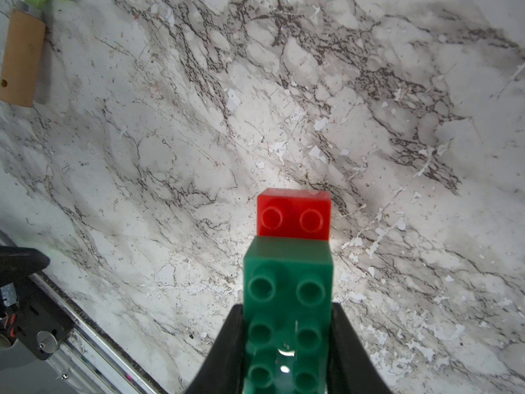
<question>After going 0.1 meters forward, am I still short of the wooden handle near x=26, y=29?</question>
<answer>Yes.</answer>
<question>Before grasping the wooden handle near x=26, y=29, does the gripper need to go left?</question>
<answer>Yes.</answer>
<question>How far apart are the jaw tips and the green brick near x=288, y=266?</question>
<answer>0.033 meters.</answer>
